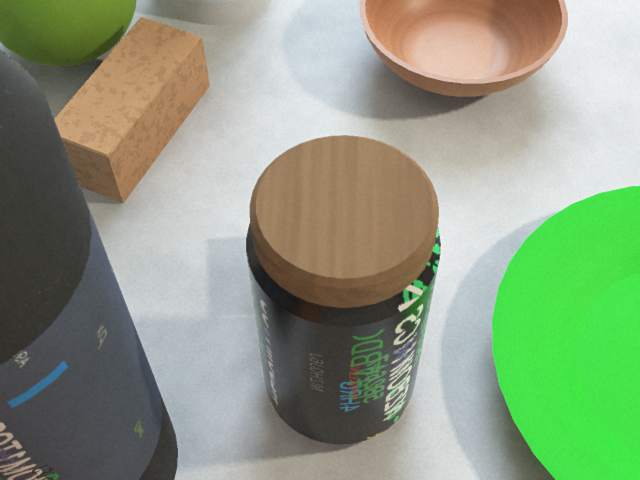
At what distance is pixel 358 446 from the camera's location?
1.110 feet

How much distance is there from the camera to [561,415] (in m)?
0.33

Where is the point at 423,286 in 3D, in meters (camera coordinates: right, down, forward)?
(0.031, 0.014, 0.260)

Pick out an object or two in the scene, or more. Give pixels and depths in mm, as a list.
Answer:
- jar (342, 283): 240 mm
- bowl (464, 41): 460 mm

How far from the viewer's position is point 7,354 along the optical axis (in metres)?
0.19

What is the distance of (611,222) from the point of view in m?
0.38

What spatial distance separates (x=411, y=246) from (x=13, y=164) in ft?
0.38

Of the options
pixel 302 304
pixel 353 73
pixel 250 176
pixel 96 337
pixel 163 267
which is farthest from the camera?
pixel 353 73

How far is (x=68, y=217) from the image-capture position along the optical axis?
19.4cm

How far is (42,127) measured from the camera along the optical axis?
182 mm

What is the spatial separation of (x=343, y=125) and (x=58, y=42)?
14.5cm

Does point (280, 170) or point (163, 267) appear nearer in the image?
point (280, 170)

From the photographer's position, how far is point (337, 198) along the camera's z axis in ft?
0.84

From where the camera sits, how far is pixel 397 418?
0.34m

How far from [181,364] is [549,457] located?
0.15m

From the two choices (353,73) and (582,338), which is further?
(353,73)

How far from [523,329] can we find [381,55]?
0.505 ft

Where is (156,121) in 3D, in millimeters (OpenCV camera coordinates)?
(-77, -56, 407)
